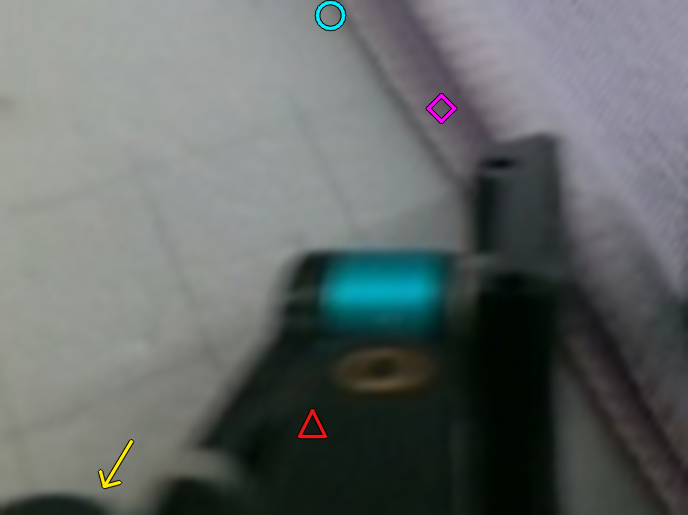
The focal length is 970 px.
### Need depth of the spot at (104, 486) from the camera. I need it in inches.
4.0

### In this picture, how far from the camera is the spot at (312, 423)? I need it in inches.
2.7

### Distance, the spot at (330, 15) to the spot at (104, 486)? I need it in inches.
2.5

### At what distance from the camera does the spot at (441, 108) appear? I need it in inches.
4.7

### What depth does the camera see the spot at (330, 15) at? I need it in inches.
5.1

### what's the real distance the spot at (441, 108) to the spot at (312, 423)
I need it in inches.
2.4

